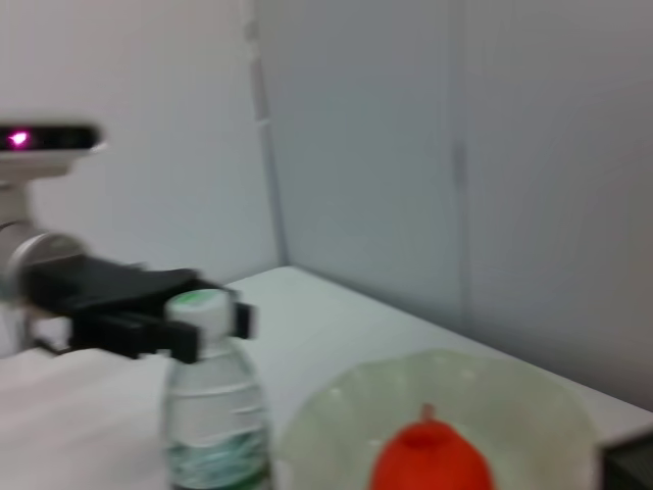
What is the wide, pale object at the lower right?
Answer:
A scalloped plate
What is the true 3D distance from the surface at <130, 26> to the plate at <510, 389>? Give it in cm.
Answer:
approx. 64.0 centimeters
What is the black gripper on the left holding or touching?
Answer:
It is at the neck of a clear plastic bottle.
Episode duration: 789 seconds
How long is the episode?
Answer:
The episode lasts 789 seconds.
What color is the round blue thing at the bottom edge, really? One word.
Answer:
Red
